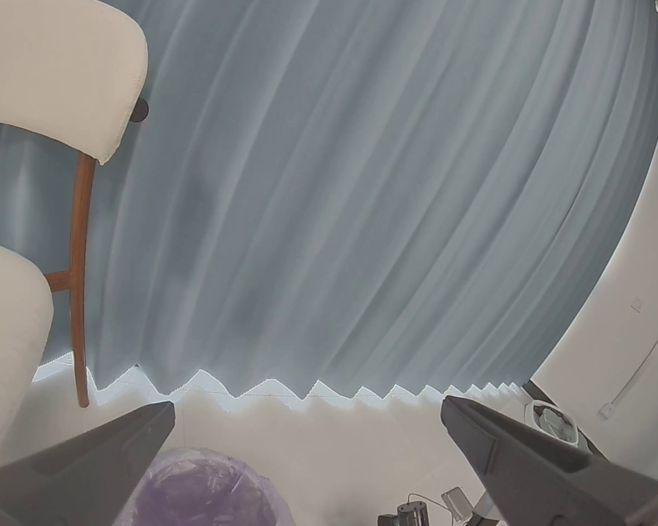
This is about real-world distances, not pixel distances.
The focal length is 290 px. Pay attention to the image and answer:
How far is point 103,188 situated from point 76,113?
8.13 inches

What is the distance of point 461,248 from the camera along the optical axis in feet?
2.745

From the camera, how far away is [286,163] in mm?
557

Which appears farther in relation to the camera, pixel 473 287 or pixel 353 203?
pixel 473 287

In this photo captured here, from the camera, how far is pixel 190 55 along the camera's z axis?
391 millimetres

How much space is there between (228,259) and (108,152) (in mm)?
390

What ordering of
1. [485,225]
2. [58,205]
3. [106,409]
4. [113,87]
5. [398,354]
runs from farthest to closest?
1. [398,354]
2. [485,225]
3. [106,409]
4. [58,205]
5. [113,87]

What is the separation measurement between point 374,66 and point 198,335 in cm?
73.9

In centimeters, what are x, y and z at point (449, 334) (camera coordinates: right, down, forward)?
(46.1, 27.1, 104.0)

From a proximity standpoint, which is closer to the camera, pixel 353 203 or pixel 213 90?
pixel 213 90

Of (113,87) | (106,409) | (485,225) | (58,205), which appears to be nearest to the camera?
(113,87)

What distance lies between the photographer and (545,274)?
1.121 meters

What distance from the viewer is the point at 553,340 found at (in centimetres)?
159.0

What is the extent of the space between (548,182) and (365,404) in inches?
41.94

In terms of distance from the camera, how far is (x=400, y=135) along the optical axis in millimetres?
597

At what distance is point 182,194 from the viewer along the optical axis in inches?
20.94

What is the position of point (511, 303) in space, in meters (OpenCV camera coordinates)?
(0.777, 0.168, 1.109)

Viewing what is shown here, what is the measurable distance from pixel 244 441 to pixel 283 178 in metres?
0.703

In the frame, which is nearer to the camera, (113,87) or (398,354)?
(113,87)

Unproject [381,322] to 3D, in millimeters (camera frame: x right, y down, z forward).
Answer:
(170, 189, 904)

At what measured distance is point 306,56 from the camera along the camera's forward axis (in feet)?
1.501

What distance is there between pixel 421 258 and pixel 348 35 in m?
0.592

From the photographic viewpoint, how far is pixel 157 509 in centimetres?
33.8
